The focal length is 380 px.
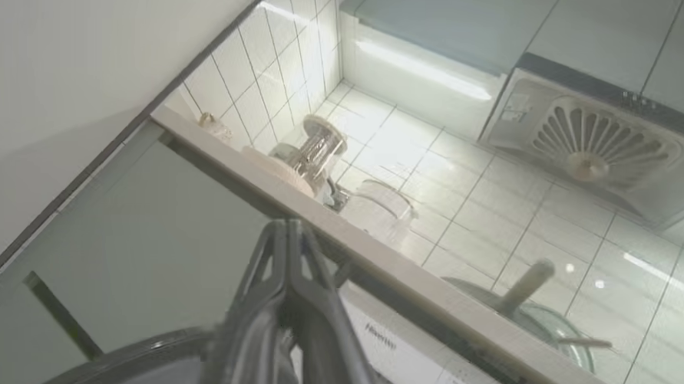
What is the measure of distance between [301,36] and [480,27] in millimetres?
478

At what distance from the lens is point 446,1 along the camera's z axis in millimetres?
1081

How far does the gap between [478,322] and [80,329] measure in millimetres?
659

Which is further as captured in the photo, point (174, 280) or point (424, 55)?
point (424, 55)

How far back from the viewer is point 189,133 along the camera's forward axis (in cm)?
71.8

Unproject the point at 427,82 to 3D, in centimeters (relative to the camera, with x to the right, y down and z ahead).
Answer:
(24.7, -32.1, 113.3)

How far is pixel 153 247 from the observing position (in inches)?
26.18

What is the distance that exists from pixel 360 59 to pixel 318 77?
14.3cm

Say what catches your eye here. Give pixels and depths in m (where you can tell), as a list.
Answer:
- range hood (590, 150)
- countertop (421, 288): 0.564 m

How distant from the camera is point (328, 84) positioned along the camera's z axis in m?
1.30

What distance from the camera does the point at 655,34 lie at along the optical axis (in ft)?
3.20

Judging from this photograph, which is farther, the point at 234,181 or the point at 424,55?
the point at 424,55

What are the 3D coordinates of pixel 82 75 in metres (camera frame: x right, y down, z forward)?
(-0.475, -0.215, 0.637)

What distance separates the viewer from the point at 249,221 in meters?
0.67

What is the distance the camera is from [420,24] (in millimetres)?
1053

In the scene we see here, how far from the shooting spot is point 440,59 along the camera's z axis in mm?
1044

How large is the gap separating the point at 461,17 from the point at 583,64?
31.7 cm
